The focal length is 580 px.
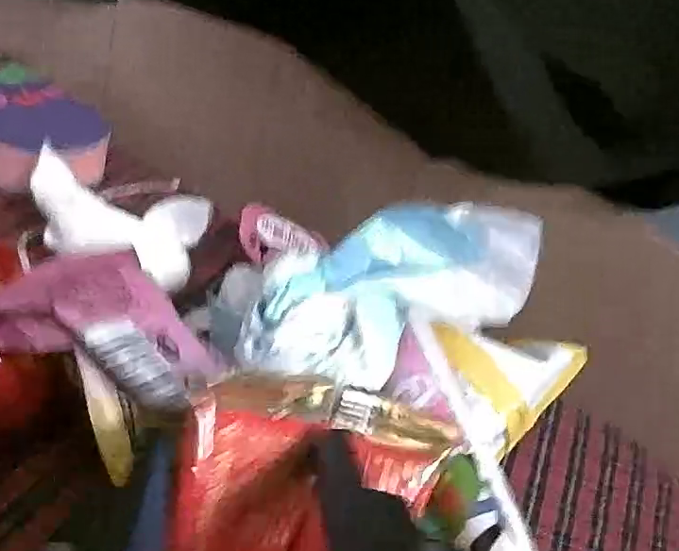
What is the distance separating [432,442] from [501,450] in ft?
0.26

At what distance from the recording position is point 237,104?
11.30 inches

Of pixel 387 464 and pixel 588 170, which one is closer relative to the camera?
pixel 387 464

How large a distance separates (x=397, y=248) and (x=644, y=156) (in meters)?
0.10

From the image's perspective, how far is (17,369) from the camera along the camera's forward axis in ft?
0.44

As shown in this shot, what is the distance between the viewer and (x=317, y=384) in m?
0.13

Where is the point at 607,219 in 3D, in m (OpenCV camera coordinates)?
(0.115, -0.024, 0.229)

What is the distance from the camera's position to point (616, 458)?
9.40 inches

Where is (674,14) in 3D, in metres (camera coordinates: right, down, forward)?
(0.112, -0.084, 0.153)

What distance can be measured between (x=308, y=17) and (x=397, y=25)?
54mm

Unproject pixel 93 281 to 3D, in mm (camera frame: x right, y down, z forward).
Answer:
(-58, 1, 130)

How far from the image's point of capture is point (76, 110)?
28.3cm

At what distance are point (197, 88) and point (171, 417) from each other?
227 mm

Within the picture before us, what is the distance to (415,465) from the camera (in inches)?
5.19

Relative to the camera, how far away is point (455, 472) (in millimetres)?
141

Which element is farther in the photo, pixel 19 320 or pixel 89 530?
pixel 19 320

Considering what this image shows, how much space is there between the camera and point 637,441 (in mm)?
254

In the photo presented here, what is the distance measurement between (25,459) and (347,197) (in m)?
0.19

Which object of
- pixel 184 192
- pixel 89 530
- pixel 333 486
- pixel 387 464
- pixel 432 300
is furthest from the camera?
pixel 184 192

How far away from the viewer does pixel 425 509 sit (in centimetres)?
13.6

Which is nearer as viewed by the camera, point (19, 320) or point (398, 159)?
point (19, 320)

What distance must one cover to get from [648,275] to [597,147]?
0.08 metres

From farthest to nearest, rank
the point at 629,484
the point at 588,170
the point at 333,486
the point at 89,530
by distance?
the point at 629,484 → the point at 588,170 → the point at 333,486 → the point at 89,530
